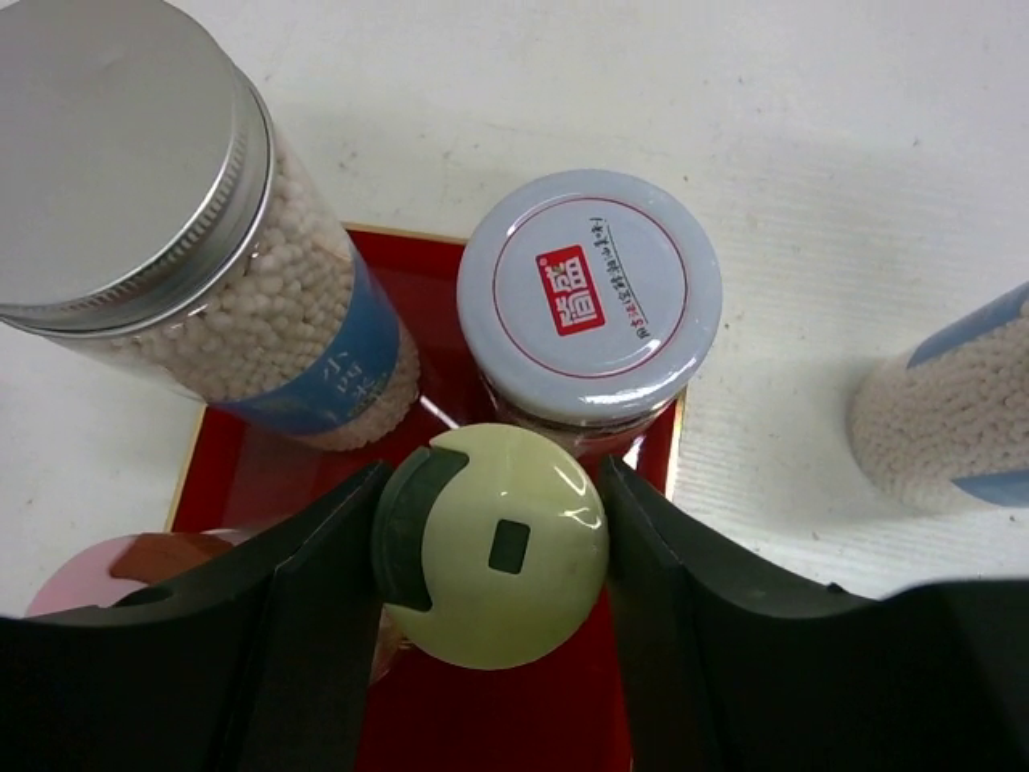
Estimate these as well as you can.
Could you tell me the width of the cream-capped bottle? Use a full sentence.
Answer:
The true width of the cream-capped bottle is 4.5 centimeters.
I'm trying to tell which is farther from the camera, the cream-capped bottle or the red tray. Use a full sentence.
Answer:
Between the red tray and the cream-capped bottle, the one that lies farther from the camera is the red tray.
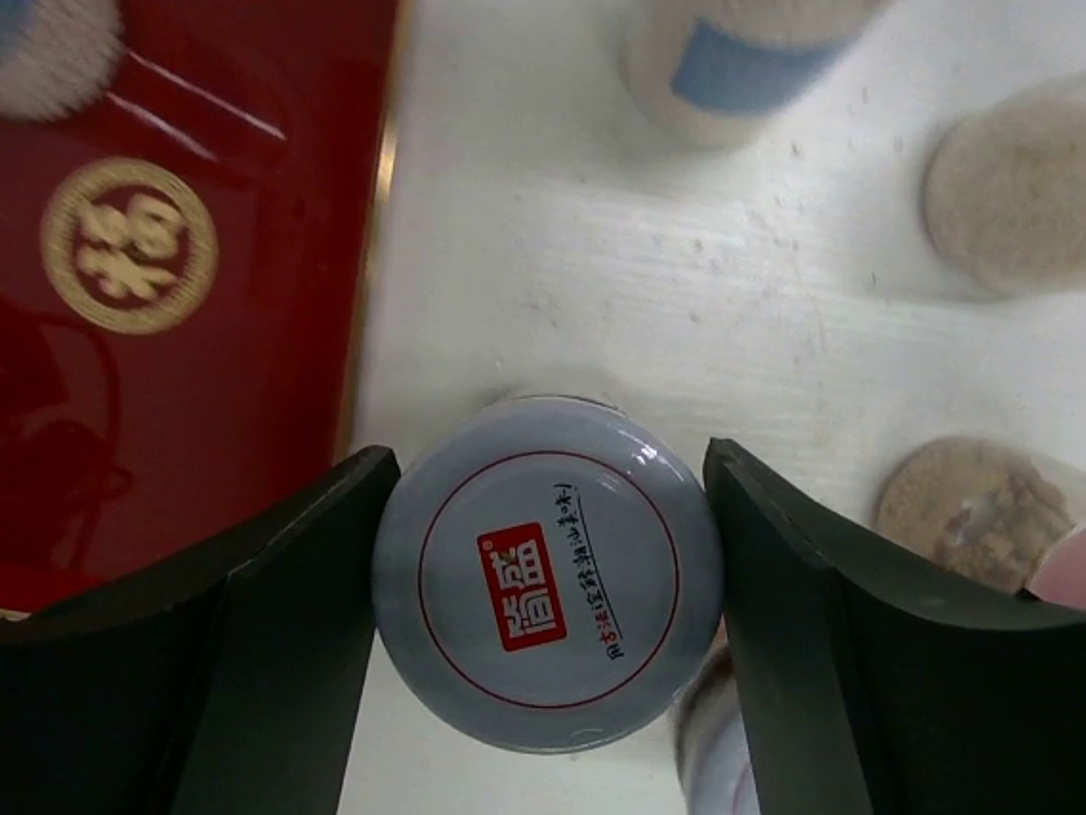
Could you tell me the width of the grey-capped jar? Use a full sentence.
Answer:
The true width of the grey-capped jar is 5.8 centimeters.
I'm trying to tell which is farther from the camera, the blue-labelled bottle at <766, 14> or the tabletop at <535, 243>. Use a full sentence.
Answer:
Between the tabletop and the blue-labelled bottle at <766, 14>, the one that lies farther from the camera is the tabletop.
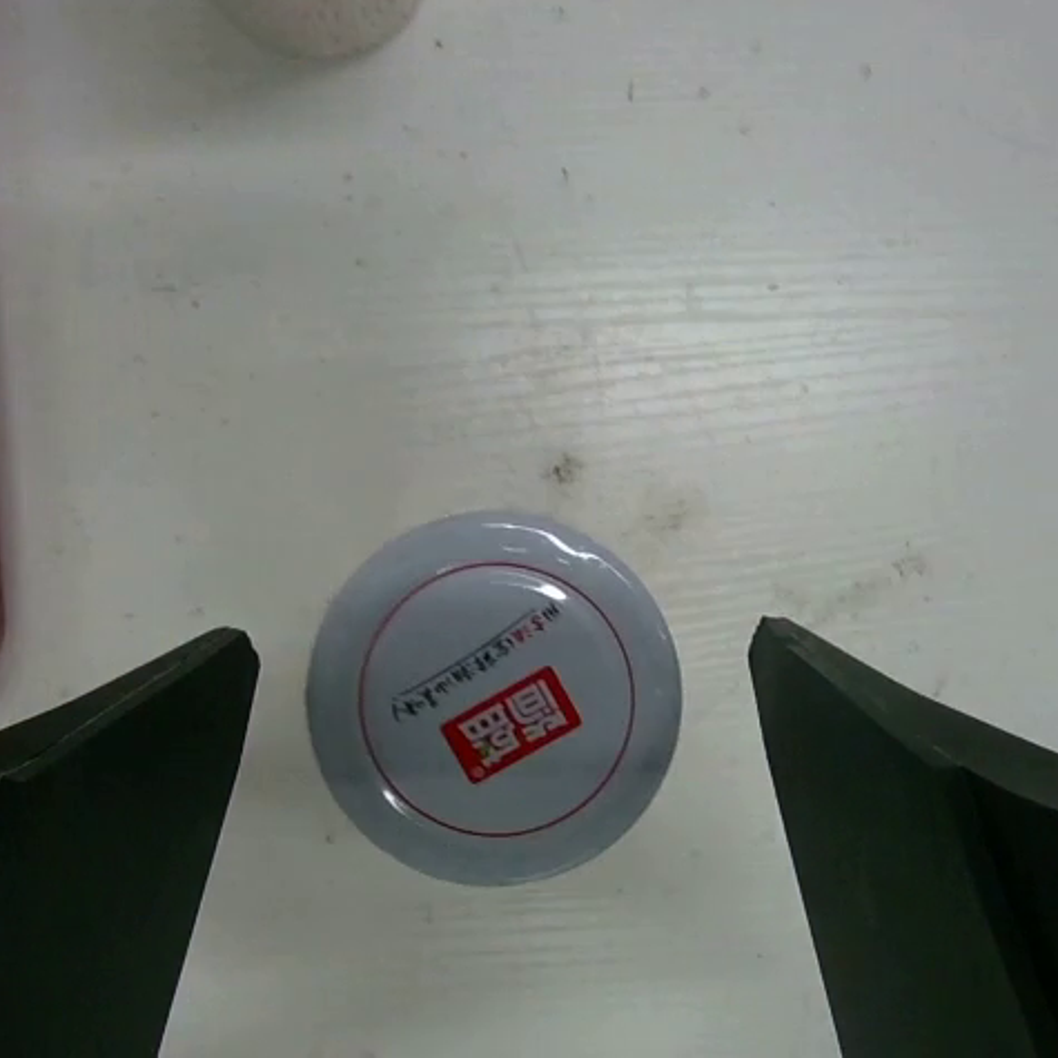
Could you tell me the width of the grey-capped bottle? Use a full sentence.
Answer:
The true width of the grey-capped bottle is 6.1 centimeters.
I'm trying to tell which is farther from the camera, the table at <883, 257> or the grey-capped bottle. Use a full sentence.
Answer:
Between the grey-capped bottle and the table, the one that lies farther from the camera is the table.
